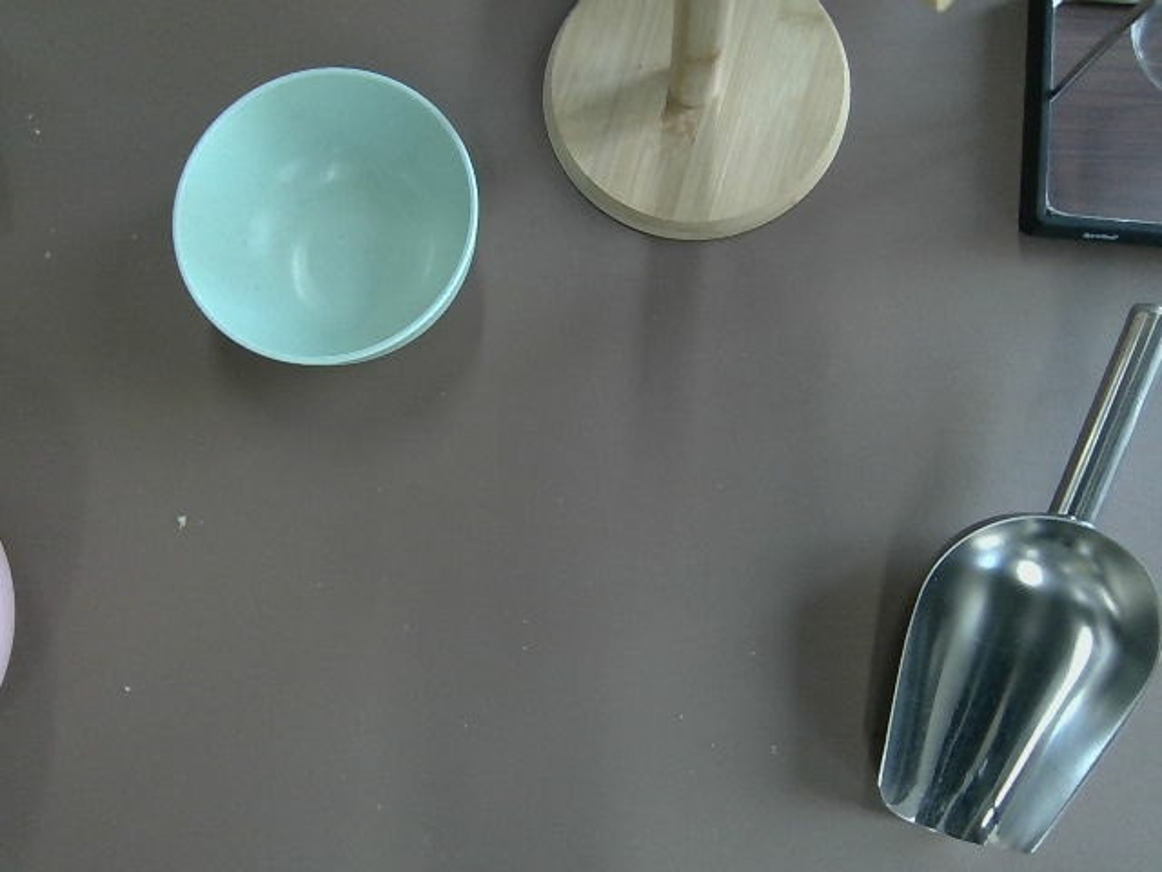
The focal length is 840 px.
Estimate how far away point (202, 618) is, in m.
0.40
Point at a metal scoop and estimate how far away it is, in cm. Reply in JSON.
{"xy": [1030, 645], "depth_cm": 35.3}
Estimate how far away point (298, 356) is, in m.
0.35
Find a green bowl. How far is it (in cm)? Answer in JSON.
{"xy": [324, 204], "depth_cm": 41.0}
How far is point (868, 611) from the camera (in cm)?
38.3
